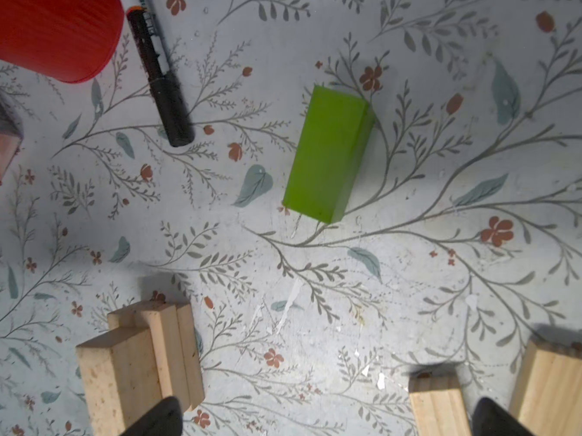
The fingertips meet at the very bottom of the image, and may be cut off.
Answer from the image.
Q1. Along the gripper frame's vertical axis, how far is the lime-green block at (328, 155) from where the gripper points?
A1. Looks like 5.9 centimetres up.

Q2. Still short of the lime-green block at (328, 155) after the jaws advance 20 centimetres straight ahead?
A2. no

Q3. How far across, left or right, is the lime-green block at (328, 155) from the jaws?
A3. About 0.2 centimetres to the right, I think.

